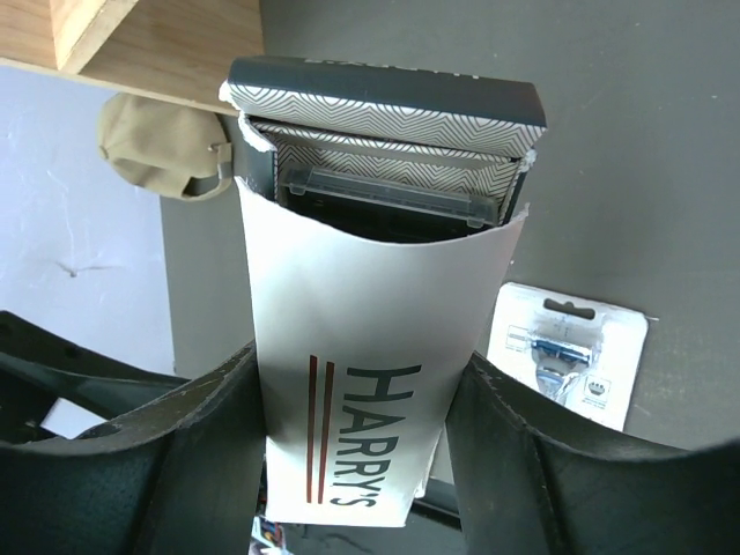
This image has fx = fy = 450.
From the camera, how far is the point at 80,41, in inches? Number only. -> 13.2
Work out how far the point at 30,347 is from the point at 204,515. (Unit: inches) Number only. -> 7.5
Which is closer to where the photo was taken from, the point at 234,485 or the point at 30,347? -> point at 234,485
Give me the difference in range between the point at 130,215 and the point at 204,515, the first being farther. (Unit: inches) Number only. -> 27.6
Check which of the point at 147,67 and the point at 192,511 is farther from the camera. -> point at 147,67
how far apart the point at 192,511 and the point at 234,485
(Unit: inches) Number only. -> 0.9
